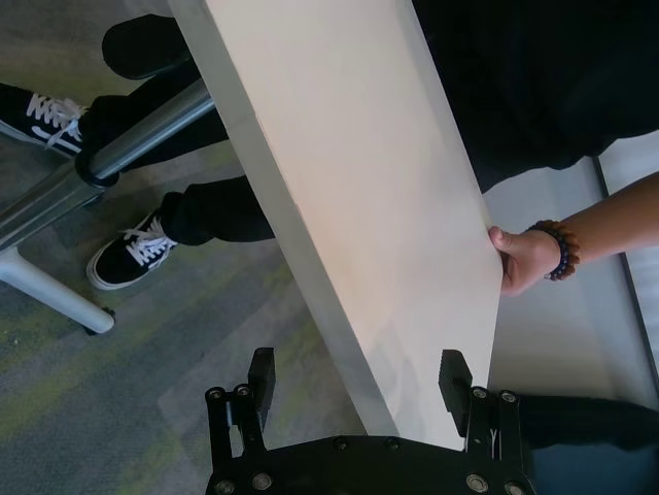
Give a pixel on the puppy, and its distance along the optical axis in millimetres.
Not found
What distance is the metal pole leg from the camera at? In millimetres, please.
410
